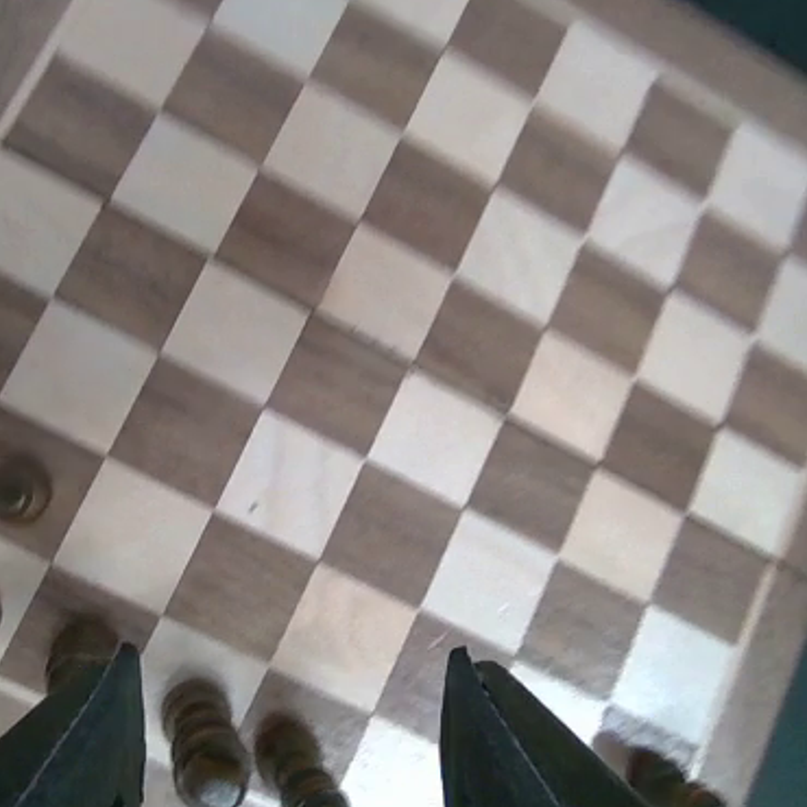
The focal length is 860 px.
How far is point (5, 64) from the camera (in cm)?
22.1
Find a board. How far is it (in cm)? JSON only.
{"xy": [426, 299], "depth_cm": 23.7}
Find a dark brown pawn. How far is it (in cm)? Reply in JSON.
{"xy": [208, 751], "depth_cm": 17.2}
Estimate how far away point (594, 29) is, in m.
0.26
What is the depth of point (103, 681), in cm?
8.2
